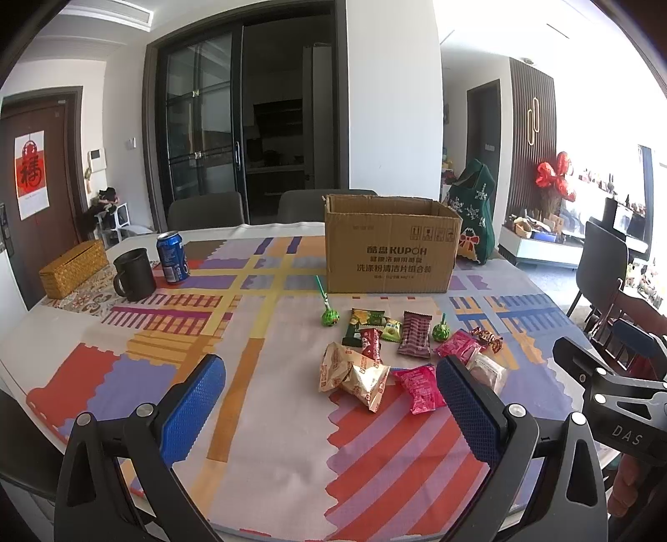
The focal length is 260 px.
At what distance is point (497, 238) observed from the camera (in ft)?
7.854

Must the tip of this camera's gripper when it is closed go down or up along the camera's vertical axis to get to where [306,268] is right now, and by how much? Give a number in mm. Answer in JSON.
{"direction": "up", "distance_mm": 67}

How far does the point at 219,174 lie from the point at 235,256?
1.363 meters

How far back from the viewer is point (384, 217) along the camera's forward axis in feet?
1.268

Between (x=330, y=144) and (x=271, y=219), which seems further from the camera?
(x=271, y=219)

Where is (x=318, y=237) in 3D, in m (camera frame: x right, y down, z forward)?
(-0.036, -0.135, 0.744)

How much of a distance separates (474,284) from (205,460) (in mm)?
555

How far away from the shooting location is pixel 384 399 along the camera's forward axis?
265 mm

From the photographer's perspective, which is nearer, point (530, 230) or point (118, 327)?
point (118, 327)

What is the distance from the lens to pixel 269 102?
2930 millimetres

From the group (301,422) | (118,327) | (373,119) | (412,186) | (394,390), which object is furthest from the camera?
(412,186)

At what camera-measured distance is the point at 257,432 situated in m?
0.225

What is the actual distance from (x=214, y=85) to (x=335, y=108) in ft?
3.004

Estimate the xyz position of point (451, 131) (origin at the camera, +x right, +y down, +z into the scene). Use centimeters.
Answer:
(194.4, -242.9, 325.2)

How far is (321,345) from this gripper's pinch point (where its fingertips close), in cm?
22.4

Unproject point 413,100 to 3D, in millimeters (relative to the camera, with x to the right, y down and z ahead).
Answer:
(513, -1130, 1229)

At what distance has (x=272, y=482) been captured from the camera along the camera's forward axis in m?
0.177

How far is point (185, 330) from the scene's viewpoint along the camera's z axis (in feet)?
1.215

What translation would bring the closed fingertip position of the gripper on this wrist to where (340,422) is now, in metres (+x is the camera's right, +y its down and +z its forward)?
(0.011, 0.111, 0.110)

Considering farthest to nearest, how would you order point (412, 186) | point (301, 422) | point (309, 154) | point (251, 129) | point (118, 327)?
1. point (251, 129)
2. point (309, 154)
3. point (412, 186)
4. point (118, 327)
5. point (301, 422)

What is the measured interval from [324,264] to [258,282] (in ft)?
0.502

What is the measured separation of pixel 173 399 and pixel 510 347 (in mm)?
419

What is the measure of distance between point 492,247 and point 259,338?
1.863 ft

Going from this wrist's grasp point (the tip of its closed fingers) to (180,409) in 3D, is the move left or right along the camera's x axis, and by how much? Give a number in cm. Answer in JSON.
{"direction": "left", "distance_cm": 4.9}

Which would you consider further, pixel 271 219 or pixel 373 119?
pixel 271 219

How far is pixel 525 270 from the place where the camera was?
2.108 m

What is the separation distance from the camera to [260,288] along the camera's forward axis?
488 millimetres
